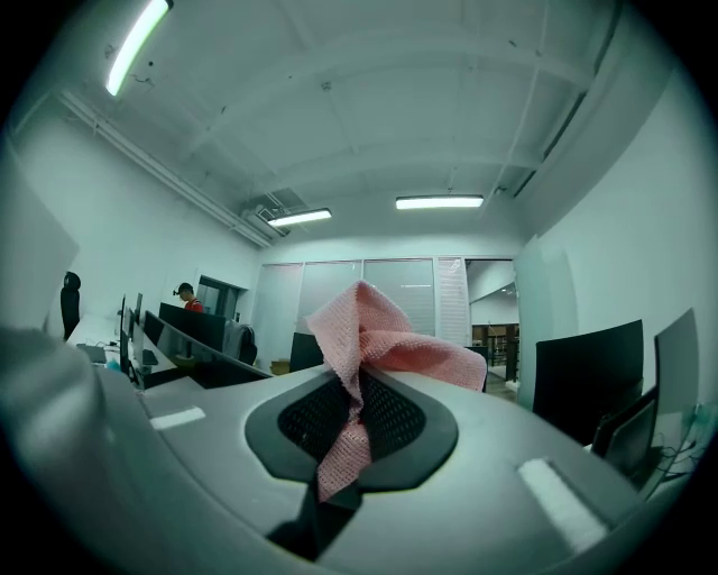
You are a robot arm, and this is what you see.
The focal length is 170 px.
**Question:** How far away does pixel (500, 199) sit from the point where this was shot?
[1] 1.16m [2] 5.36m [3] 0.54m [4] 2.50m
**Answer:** 4

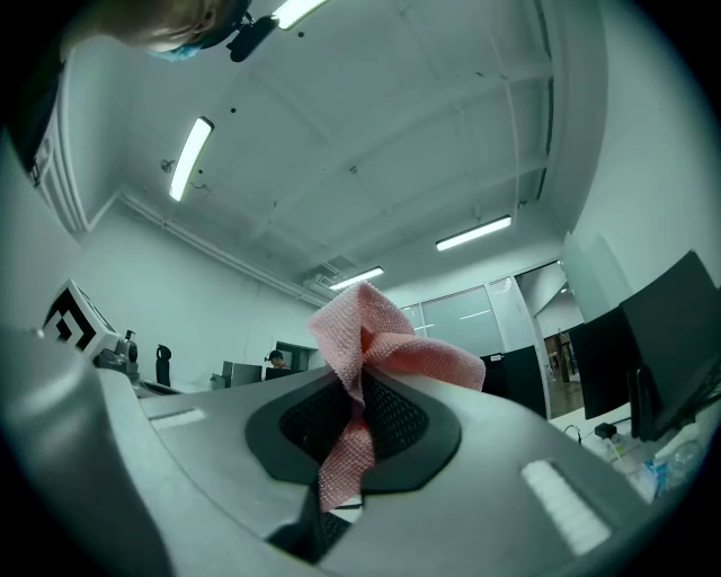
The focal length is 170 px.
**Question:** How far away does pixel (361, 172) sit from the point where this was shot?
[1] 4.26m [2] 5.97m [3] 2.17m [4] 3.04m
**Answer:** 3

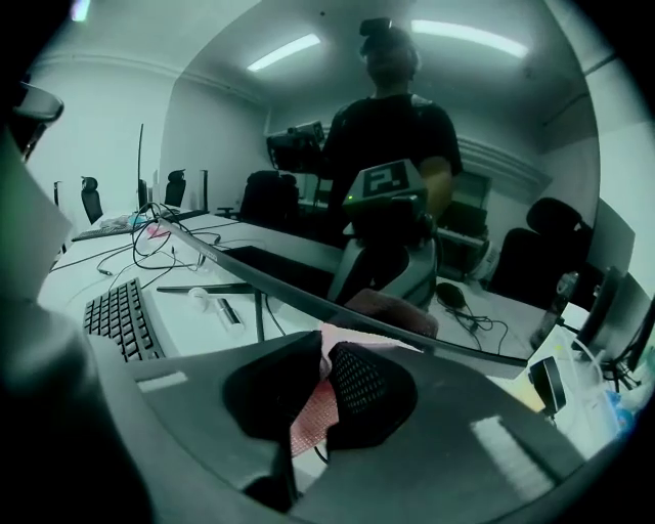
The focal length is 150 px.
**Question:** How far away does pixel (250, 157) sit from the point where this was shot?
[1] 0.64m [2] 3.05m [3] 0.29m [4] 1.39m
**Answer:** 2

